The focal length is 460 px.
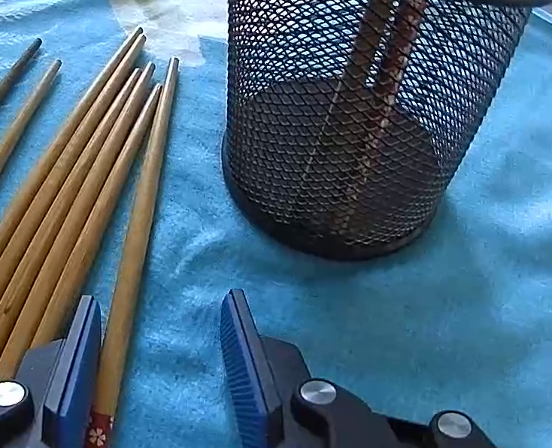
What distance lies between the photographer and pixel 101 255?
5.33 inches

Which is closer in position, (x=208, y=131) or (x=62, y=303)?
(x=62, y=303)

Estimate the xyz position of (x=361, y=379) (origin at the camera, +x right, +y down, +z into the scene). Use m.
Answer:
(0.026, 0.043, 0.124)

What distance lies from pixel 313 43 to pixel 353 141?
27 mm

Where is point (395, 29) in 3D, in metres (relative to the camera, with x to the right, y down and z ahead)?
(0.024, -0.036, 0.081)

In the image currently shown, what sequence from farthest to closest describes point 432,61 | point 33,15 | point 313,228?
point 33,15, point 313,228, point 432,61

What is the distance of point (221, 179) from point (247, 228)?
22mm

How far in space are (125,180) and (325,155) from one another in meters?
0.074

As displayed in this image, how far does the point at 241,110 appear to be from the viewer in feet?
0.413

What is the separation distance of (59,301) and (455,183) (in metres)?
0.144

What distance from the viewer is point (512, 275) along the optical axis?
14.9 cm

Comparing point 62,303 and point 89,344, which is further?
point 62,303

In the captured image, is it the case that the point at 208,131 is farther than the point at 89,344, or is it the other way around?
the point at 208,131

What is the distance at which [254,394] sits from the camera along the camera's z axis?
85mm

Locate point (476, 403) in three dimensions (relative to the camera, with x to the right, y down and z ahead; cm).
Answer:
(6.3, 5.3, 12.3)

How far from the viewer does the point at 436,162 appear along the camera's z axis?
119mm

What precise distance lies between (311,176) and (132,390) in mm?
75

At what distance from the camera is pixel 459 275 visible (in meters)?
0.147

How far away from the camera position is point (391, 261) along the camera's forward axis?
14.7cm

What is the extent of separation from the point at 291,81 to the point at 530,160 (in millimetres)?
137

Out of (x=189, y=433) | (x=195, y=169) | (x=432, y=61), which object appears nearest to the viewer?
(x=432, y=61)

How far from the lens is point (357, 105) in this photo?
9.9cm

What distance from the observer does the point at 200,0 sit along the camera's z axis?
0.219 m
